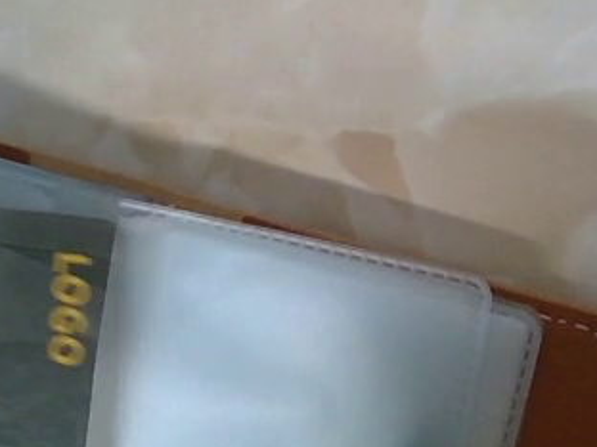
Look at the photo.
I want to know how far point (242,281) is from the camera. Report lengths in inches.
The camera is 4.0 inches from point (242,281).

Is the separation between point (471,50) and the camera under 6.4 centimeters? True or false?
false

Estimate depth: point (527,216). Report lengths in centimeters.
It's about 9.5 centimeters away.

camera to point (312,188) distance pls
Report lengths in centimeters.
Depth: 10.9 centimeters.

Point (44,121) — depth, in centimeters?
Around 13.3 centimeters.

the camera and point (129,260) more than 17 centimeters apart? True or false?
false

